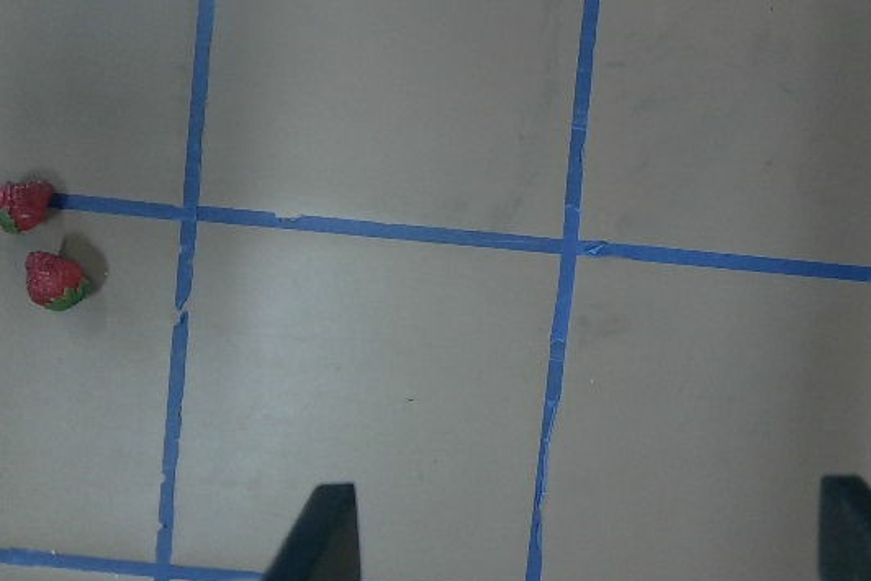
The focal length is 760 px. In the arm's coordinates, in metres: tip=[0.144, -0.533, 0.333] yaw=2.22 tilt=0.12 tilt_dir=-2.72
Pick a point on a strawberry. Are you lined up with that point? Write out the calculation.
Strawberry: at (56, 280)
Going straight down, the gripper lands at: (538, 320)
Offset right in the image ≈ -0.290 m
Offset up in the image ≈ 0.033 m
Image right, in the arm's axes = (cos(yaw), sin(yaw)) = (cos(2.22), sin(2.22)) = (-0.605, 0.797)
Image up, in the arm's axes = (-sin(yaw), cos(yaw)) = (-0.797, -0.605)
Move = offset right × image right + offset up × image up = -0.290 × (-0.605, 0.797) + 0.033 × (-0.797, -0.605) = (0.149, -0.251) m
Goal = tip + move = (0.144, -0.533) + (0.149, -0.251) = (0.293, -0.784) m
Length of the move = √(0.149² + (-0.251)²) = 0.292 m
Lined up (within 0.02 m)? 0.292 ≥ 0.02, so no
